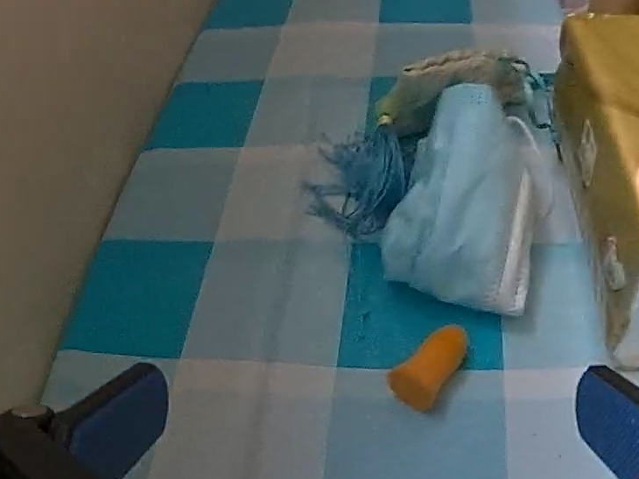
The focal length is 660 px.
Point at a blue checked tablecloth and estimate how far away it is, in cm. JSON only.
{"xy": [282, 120], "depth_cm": 30.9}
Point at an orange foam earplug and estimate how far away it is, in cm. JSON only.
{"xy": [428, 376], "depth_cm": 19.5}
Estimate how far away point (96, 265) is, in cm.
25.2
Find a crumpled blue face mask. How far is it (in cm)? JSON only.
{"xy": [462, 214], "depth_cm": 21.8}
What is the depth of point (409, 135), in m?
0.266
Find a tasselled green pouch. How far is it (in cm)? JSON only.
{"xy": [449, 78], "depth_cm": 25.9}
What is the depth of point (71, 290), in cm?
23.9
